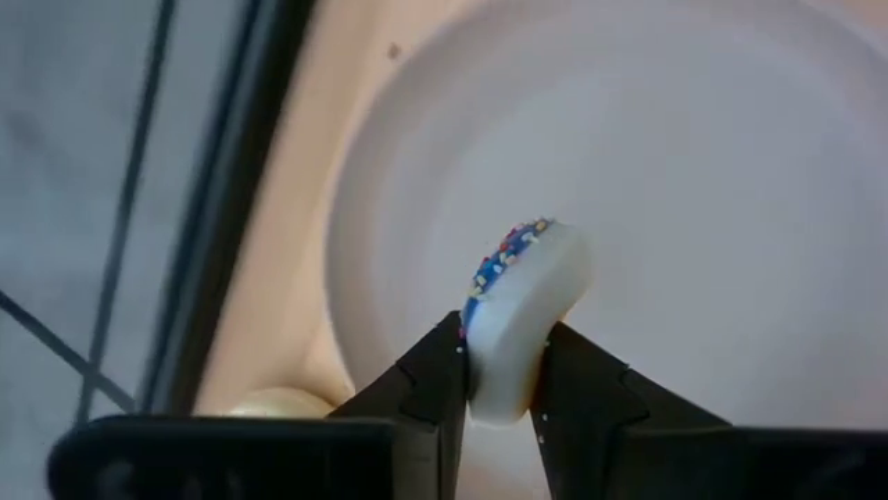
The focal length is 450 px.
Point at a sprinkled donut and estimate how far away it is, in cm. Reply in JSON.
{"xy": [521, 313], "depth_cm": 8.6}
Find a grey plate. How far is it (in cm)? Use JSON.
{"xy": [722, 182], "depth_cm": 13.1}
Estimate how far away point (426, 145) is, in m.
0.157
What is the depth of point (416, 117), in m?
0.155
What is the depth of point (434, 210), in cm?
16.2
